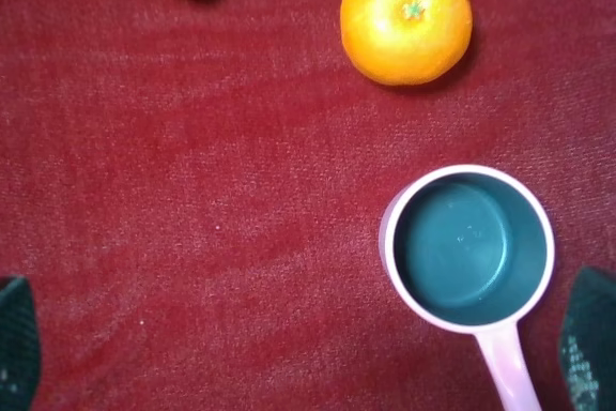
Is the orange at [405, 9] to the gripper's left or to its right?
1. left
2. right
2
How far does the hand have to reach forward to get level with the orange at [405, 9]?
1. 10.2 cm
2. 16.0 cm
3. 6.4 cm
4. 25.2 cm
4
